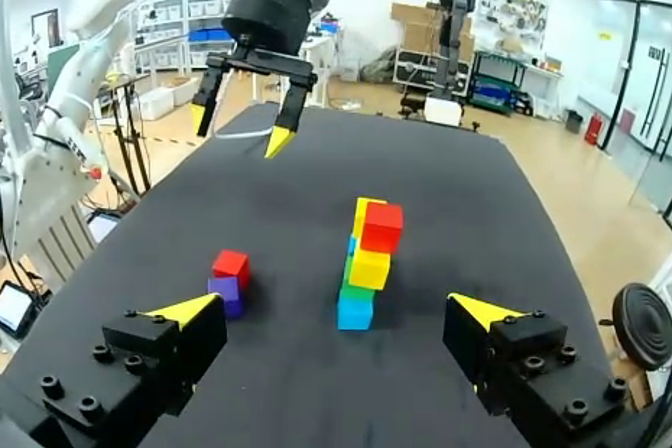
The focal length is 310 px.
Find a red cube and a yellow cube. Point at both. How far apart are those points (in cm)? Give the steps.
Red cube: at (383, 224), depth ≈ 23.6 cm
Yellow cube: at (370, 270), depth ≈ 24.4 cm
Difference across the image ≈ 4.0 cm
Depth difference = 24.4 − 23.6 = 0.8 cm
Straight-line distance = √(difference across the image² + depth difference²) = √(4.0² + 0.8²) = 4.1 cm
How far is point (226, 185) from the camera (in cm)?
46.3
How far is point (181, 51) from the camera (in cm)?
344.4
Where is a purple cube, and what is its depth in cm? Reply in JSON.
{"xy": [218, 285], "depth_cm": 27.1}
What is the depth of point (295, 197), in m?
0.455
